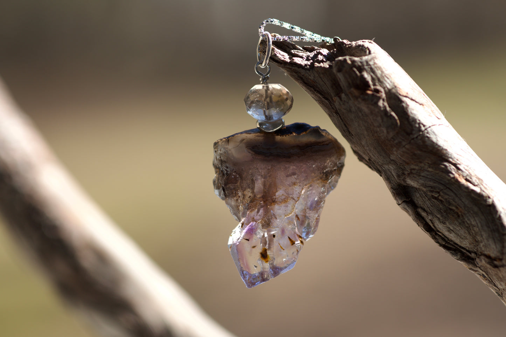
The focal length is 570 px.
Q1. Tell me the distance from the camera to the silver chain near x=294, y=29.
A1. Around 10.6 cm.

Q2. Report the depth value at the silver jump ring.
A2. Around 10.2 cm.

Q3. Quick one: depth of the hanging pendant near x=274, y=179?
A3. Around 10.7 cm.

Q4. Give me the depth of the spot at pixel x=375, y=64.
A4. Around 9.0 cm.

